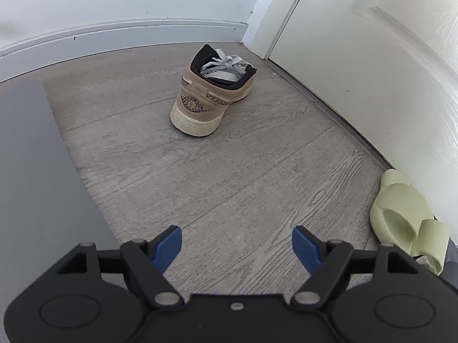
gripper aperture needed for the stray tan sneaker @ (209, 92)? Answer in cm. Round it.
Answer: approximately 7cm
